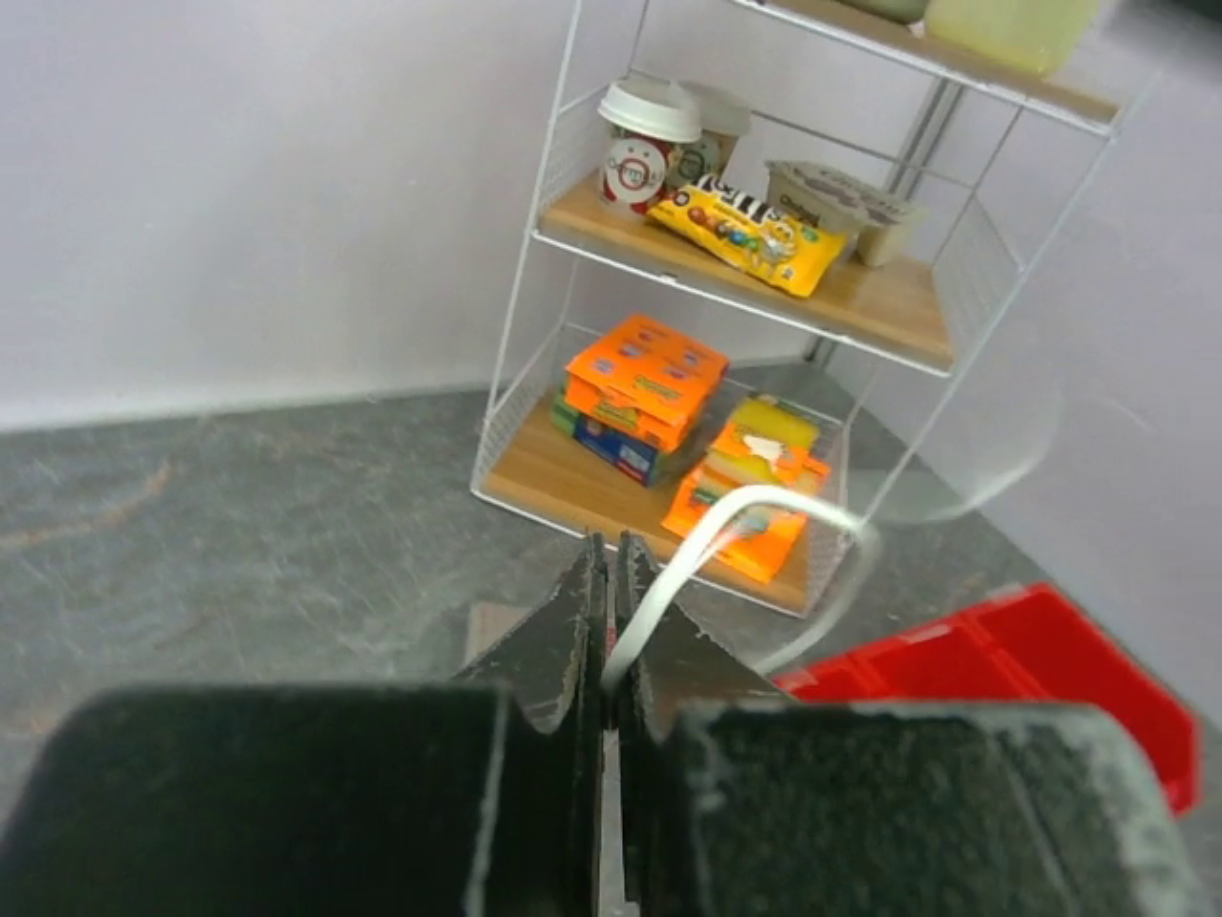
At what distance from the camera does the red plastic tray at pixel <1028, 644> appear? 0.617m
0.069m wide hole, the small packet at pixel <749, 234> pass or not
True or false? true
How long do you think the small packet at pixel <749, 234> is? 0.115m
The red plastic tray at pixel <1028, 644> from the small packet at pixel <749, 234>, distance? 0.412m
